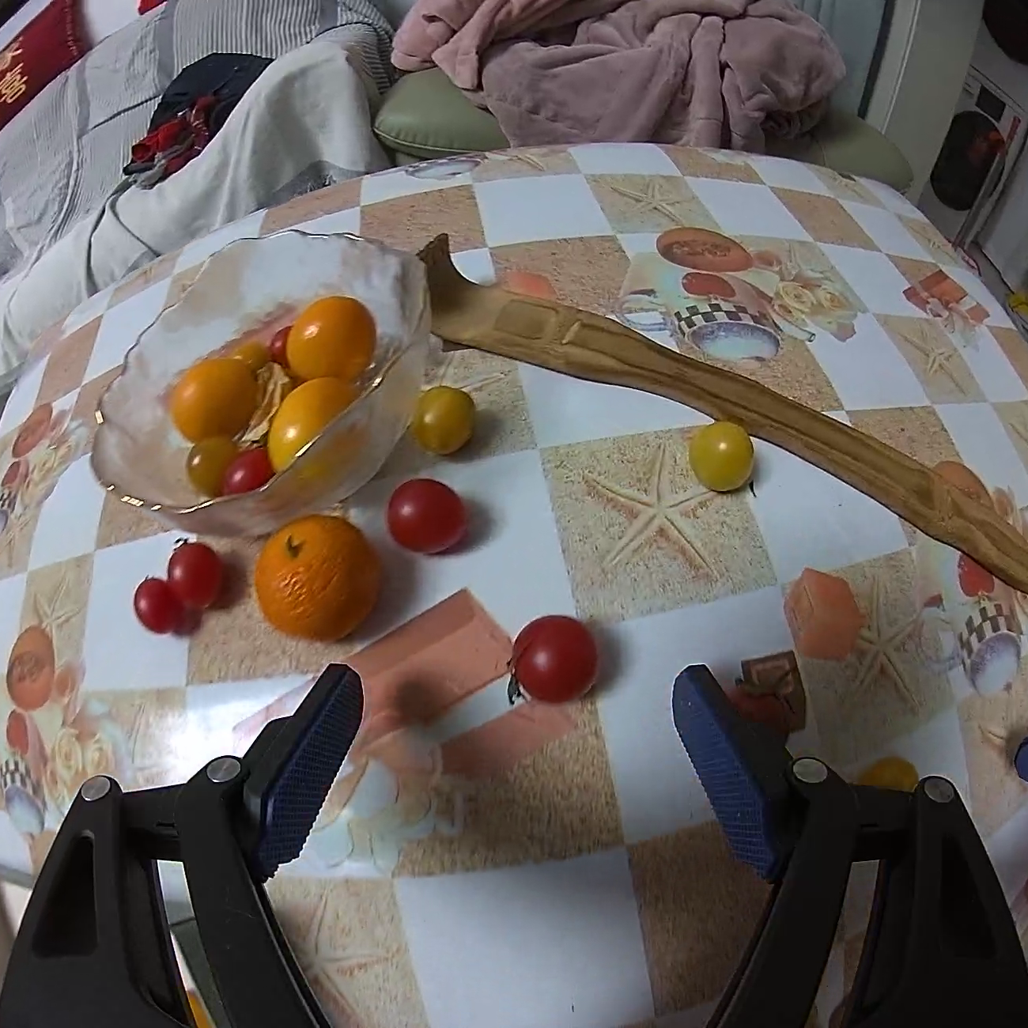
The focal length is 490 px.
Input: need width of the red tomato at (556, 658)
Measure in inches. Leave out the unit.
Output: 0.9
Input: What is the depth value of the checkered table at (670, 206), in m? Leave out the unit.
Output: 0.221
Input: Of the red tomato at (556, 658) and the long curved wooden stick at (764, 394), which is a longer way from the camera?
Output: long curved wooden stick
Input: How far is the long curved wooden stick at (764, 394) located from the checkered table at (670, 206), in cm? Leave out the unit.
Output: 15.0
